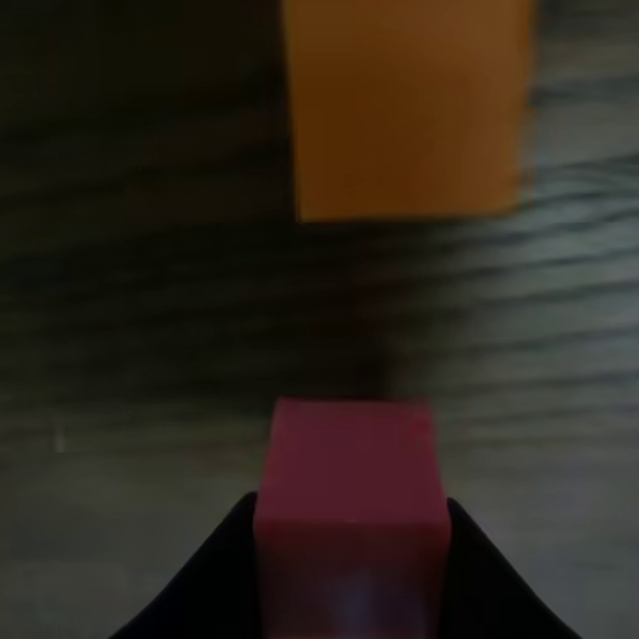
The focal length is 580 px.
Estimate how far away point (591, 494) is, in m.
0.126
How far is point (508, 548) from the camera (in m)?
0.134
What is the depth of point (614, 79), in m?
0.086
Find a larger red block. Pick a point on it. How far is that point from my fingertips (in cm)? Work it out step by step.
Where the fingertips would meet: at (344, 532), depth ≈ 9.6 cm
Larger red block: at (352, 523), depth ≈ 7.5 cm
Ahead = object depth − fingertip depth = 7.5 − 9.6 = -2.1 cm
Right of the fingertips ≈ 0.1 cm
Down from the fingertips ≈ -0.9 cm
Straight-line distance = √(ahead² + right² + down²) = √((-2.1)² + 0.1² + (-0.9)²) = 2.3 cm
